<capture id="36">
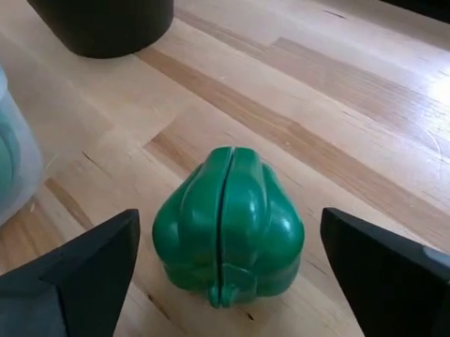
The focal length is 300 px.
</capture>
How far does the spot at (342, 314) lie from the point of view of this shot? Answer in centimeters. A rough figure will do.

11 centimeters

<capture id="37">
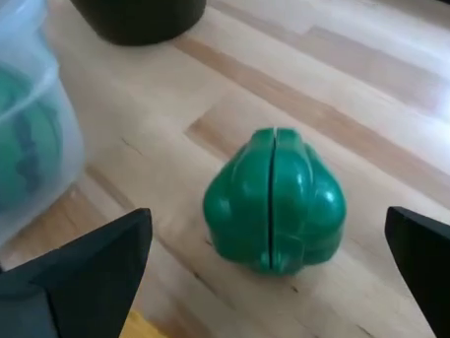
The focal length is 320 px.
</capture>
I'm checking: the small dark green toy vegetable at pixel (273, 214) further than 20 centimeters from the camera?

no

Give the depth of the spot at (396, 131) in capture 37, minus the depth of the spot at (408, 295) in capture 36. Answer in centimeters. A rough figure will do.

9 centimeters

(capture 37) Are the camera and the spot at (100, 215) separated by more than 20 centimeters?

no

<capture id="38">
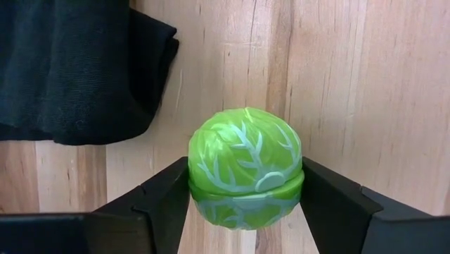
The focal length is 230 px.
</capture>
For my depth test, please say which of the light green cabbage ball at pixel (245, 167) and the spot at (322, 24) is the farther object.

the spot at (322, 24)

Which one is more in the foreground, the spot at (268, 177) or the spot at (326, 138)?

the spot at (268, 177)

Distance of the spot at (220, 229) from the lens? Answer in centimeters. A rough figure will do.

12 centimeters

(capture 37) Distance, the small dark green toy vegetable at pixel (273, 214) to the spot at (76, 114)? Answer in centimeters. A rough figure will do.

14 centimeters

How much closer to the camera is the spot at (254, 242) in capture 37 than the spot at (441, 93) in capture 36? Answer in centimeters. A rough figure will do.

7 centimeters

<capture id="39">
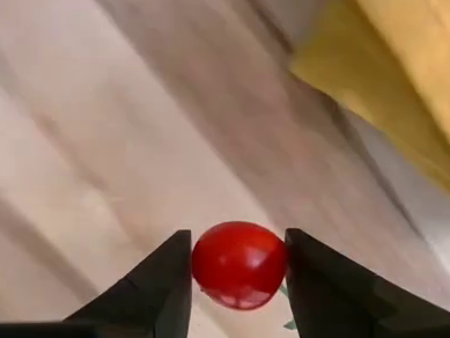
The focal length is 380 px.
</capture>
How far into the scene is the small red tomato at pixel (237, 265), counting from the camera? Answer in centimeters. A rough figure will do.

10 centimeters

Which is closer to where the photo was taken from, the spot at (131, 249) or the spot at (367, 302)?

the spot at (367, 302)

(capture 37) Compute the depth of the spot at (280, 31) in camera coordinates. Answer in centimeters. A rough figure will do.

20 centimeters

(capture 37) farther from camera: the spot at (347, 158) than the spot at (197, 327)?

yes

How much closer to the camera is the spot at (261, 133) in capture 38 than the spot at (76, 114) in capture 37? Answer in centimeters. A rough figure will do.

10 centimeters

